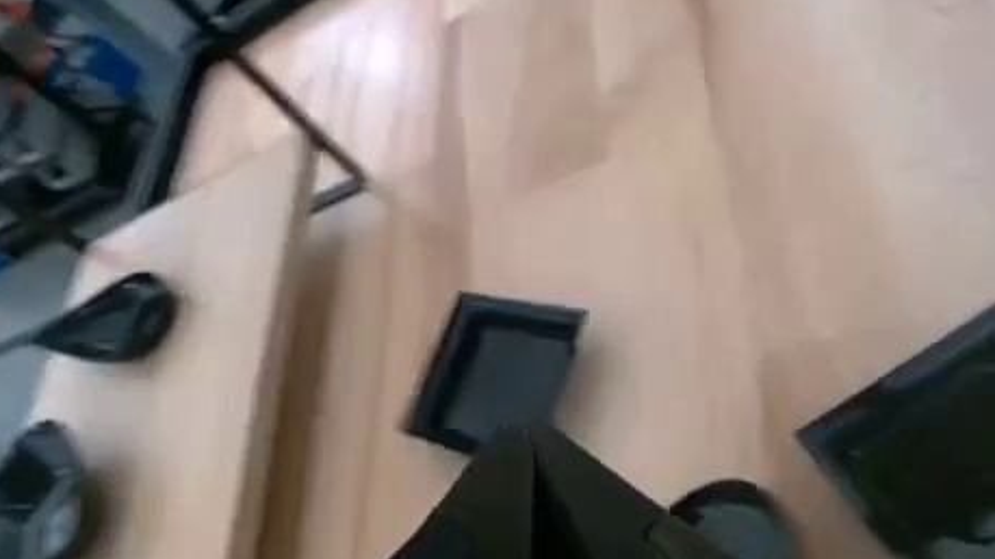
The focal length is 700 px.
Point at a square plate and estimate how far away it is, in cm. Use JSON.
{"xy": [508, 347], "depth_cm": 27.6}
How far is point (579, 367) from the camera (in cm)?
26.3
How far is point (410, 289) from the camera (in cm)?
33.5
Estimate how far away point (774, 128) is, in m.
0.260
